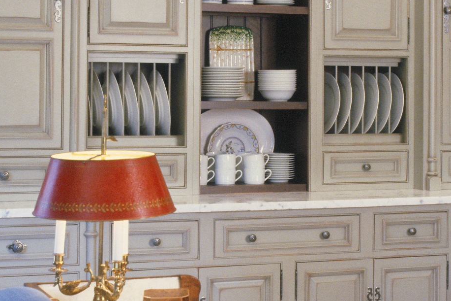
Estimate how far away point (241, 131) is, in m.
4.48
